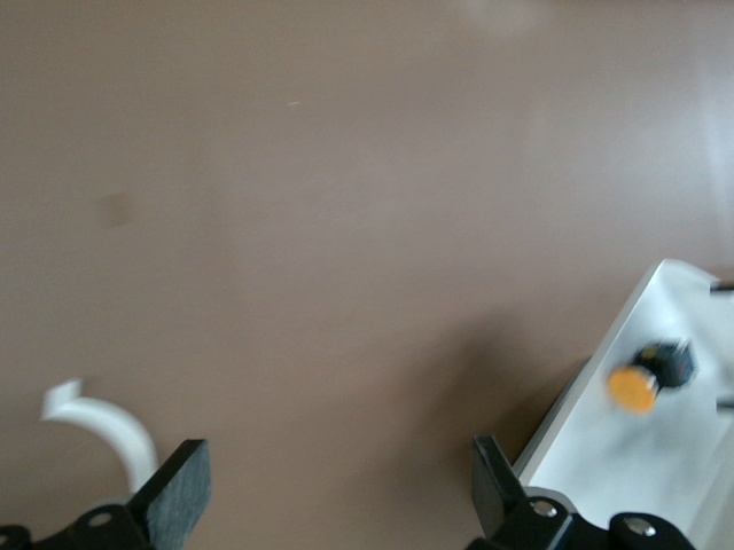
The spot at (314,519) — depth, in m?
0.498

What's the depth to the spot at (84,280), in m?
0.416

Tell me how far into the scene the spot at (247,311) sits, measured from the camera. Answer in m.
0.475

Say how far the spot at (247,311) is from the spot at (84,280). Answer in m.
0.154

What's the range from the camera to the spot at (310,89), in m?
0.508

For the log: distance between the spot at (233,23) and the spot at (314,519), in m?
0.555

